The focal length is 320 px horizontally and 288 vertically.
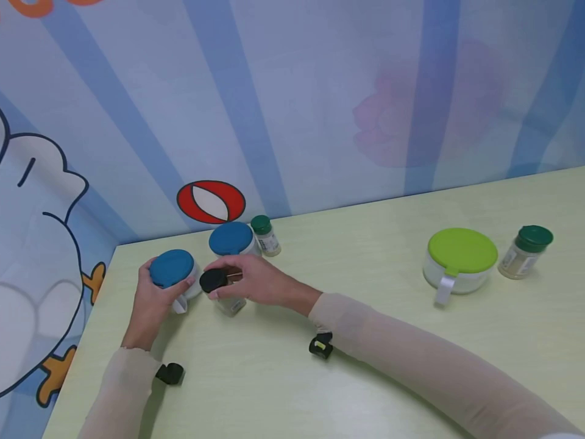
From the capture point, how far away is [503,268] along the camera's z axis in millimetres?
522

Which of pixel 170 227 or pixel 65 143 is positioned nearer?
pixel 65 143

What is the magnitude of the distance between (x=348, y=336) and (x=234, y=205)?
37.1cm

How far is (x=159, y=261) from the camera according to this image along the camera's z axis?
21.91 inches

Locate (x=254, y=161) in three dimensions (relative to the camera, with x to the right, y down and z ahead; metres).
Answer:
(-0.070, -0.117, 0.572)

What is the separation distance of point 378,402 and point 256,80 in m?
0.527

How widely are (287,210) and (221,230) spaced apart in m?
0.166

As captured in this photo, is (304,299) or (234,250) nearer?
(304,299)

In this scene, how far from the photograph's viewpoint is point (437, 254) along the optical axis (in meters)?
0.481

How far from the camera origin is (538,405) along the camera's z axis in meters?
0.309

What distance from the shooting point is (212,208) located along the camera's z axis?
0.659 m

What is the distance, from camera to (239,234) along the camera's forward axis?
22.53 inches

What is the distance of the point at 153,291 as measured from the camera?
19.57 inches

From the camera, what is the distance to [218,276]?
494 mm

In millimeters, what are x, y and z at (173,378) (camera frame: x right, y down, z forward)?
(-182, 269, 464)

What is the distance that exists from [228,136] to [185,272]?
27.0 centimetres

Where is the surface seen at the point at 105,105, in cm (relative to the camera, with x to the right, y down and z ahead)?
(-28.8, -19.4, 45.6)

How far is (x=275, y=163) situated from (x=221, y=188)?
0.402 feet

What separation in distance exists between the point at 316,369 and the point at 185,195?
42.0 centimetres

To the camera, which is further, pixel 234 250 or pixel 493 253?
pixel 234 250

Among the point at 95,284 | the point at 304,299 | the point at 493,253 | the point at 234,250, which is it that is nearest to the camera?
the point at 304,299

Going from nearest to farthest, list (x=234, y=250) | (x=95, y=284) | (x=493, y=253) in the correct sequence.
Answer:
(x=493, y=253) < (x=234, y=250) < (x=95, y=284)

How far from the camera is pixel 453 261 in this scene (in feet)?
1.546
